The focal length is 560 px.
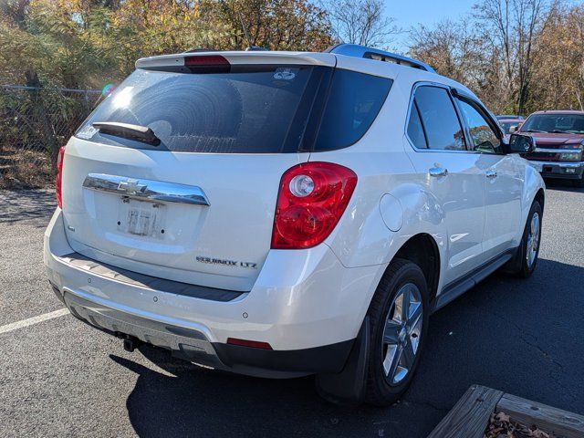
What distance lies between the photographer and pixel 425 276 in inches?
141

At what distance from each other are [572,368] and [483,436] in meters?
1.37

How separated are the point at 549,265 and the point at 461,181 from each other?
126 inches

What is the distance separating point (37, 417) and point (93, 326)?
52cm

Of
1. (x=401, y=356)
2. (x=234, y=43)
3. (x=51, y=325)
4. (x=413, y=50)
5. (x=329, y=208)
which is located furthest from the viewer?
(x=413, y=50)

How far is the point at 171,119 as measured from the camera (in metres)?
2.88

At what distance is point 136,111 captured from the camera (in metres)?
3.05

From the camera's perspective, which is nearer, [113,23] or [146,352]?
[146,352]

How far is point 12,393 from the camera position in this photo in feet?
10.1

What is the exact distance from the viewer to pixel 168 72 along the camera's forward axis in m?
3.14

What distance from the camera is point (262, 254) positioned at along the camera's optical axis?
2.49m

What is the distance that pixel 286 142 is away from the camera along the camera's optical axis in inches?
102

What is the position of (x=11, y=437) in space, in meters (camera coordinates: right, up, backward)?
(-1.34, -1.05, -2.70)

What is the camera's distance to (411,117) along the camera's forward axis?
3.39 m

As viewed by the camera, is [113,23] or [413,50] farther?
[413,50]

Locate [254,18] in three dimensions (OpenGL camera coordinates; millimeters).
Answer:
(-1092, 5778, -16234)

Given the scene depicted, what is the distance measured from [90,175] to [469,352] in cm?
272

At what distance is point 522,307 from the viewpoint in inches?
192

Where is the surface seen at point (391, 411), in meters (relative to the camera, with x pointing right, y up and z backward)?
(0.55, -1.06, -3.09)

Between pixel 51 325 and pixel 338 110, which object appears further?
pixel 51 325

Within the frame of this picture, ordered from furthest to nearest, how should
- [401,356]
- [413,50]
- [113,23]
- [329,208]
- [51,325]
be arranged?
[413,50], [113,23], [51,325], [401,356], [329,208]

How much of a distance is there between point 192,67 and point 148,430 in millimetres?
1897

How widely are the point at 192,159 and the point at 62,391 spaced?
5.09 ft
